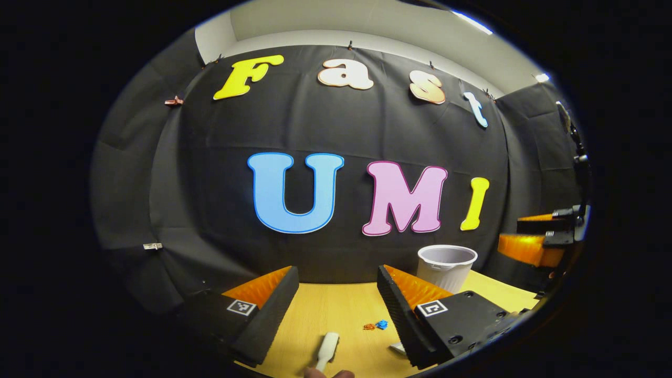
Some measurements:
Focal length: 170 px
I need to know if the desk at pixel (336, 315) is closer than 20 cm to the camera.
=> no
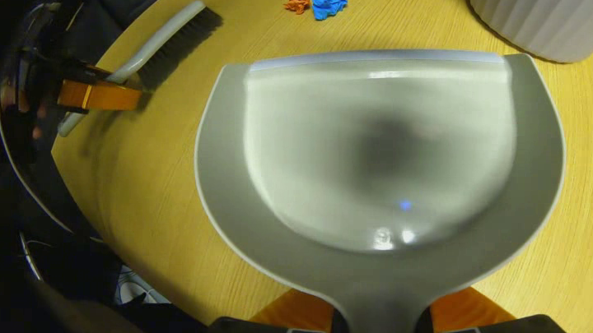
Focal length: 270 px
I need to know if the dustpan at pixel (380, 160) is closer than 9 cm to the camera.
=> no
